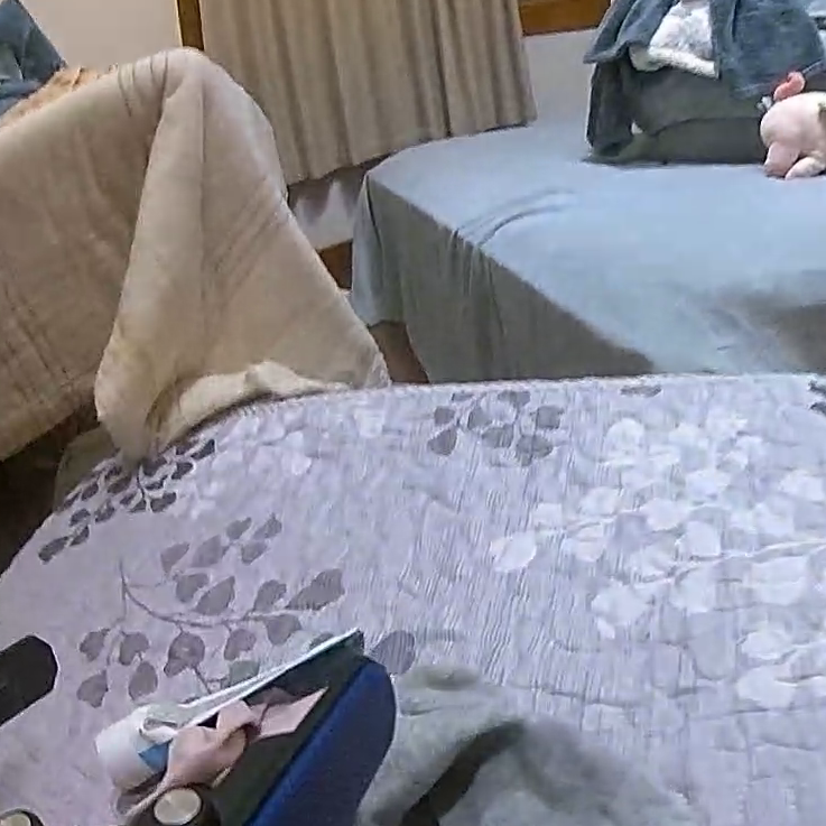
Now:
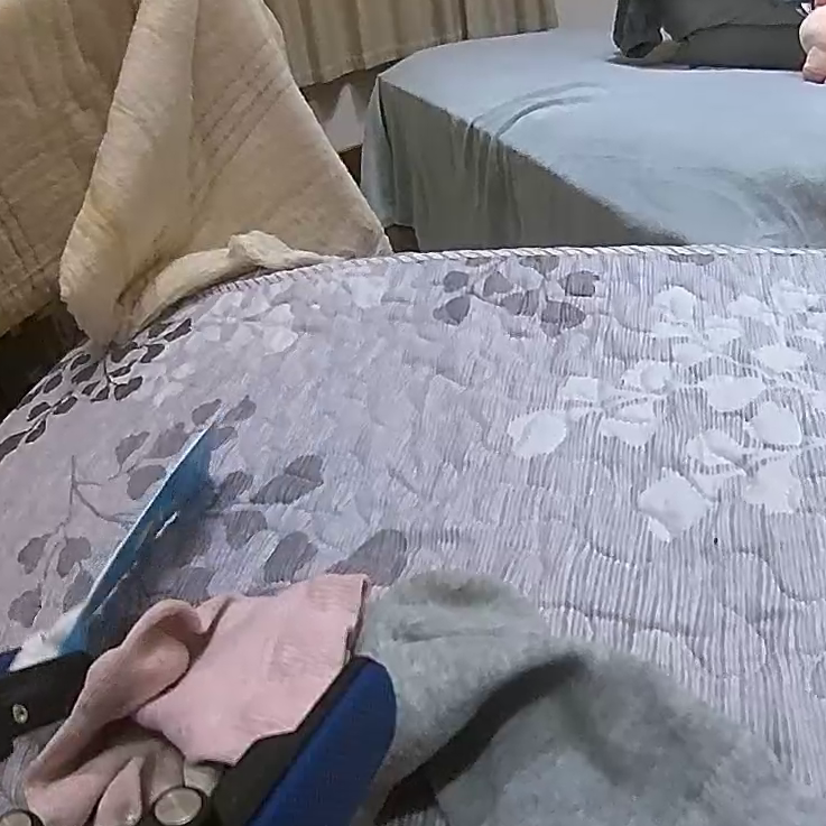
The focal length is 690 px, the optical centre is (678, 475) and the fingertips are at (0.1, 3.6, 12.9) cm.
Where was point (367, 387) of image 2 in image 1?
[374, 509]
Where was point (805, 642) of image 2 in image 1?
[711, 710]
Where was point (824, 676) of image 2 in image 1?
[723, 735]
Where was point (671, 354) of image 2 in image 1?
[621, 481]
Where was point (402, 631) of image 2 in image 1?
[408, 708]
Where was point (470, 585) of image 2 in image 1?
[455, 675]
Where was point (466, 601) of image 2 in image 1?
[452, 686]
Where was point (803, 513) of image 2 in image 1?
[716, 612]
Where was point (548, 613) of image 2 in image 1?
[521, 693]
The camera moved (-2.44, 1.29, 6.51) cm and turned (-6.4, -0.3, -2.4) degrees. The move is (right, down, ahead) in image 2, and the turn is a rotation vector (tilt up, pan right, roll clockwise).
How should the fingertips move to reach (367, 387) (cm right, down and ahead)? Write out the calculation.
Same point in image 1: (374, 509)
Lens distortion: too large to triangulate
Estimated depth ≈ 28.1 cm
Right of the camera ≈ -13.7 cm
Down from the camera ≈ -3.9 cm
From the fingertips = (right, down, depth) − fingertips = (-13.7, -3.9, 28.1) − (0.1, 3.6, 12.9) = (-13.8, -7.5, 15.2) cm
Would closing now pinch that exact spot? no
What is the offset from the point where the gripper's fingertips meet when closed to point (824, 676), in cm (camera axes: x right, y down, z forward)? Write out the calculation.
Same point in image 1: (723, 735)
Lens distortion: small
With the camera's turn undone = (723, 735) rotated by (6.4, 0.3, 2.4) degrees = (716, 652)
Parallax in x = 716 − 824 = -108 px
Pixels from centre = 716 − 678 = 38 px
Depth = (focal length × move right − pixels from centre × move ahead) / parallax = (690 × (-2.44) − 38 × 6.51) / (-108) = (-1683.6 − 247.38) / (-108) = -1930.98 / (-108) = 17.9 cm
Right of the camera ≈ 4.0 cm
Down from the camera ≈ 5.5 cm
From the fingertips = (right, down, depth) − fingertips = (4.0, 5.5, 17.9) − (0.1, 3.6, 12.9) = (3.9, 1.9, 5.0) cm
Would closing now pinch that exact spot? no
